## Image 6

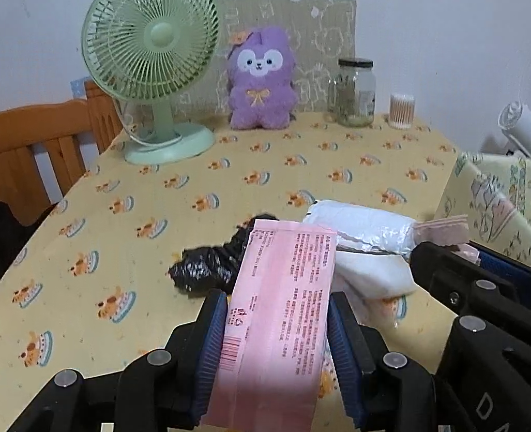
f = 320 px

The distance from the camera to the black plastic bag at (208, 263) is 25.2 cm.
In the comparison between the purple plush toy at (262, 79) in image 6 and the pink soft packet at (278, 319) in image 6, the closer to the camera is the pink soft packet.
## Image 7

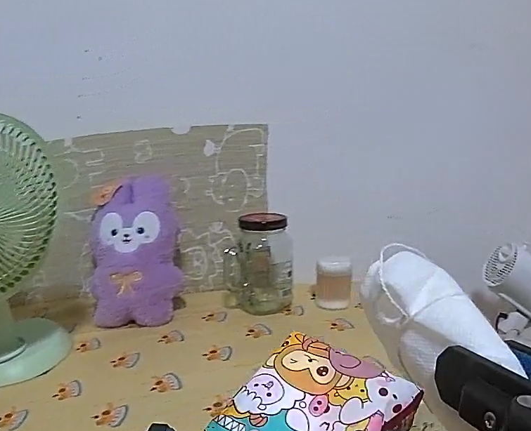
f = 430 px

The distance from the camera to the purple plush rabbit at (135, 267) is 58.1 cm.
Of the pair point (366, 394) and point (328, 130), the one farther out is point (328, 130).
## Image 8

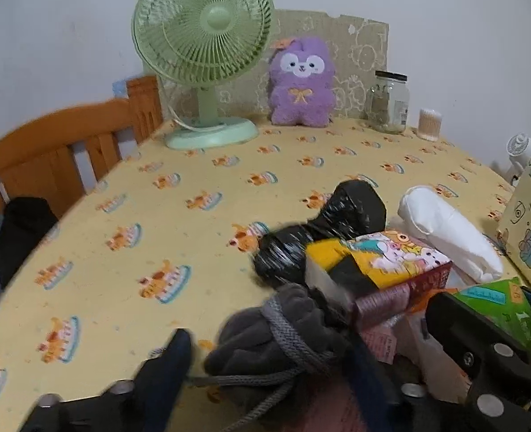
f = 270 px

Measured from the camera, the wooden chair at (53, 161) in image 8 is 62.9 cm away.
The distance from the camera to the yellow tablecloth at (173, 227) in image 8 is 23.5 cm.
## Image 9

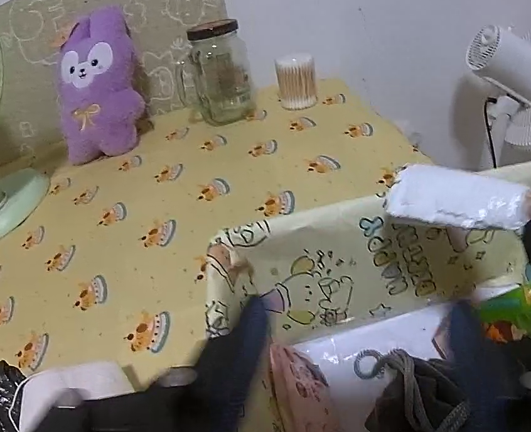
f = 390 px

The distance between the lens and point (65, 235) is 39.3 cm.
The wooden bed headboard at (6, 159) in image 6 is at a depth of 67.1 cm.
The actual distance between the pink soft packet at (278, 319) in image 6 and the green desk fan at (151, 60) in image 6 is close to 40.2 cm.
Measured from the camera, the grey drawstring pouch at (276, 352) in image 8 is 9.0 cm away.
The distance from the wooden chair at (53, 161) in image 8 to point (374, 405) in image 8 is 90.4 cm.
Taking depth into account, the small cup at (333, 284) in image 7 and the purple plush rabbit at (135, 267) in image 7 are 29.0 cm apart.
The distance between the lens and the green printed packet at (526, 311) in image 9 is 17.2 cm.
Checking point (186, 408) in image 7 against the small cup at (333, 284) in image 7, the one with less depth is point (186, 408) in image 7.
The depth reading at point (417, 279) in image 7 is 14.2 cm.
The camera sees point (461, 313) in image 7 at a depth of 12.9 cm.
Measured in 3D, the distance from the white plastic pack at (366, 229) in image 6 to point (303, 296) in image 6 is 4.4 cm.
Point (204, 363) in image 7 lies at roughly 48.5 cm from the camera.
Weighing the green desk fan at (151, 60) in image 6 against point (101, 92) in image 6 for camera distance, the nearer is the green desk fan at (151, 60) in image 6.
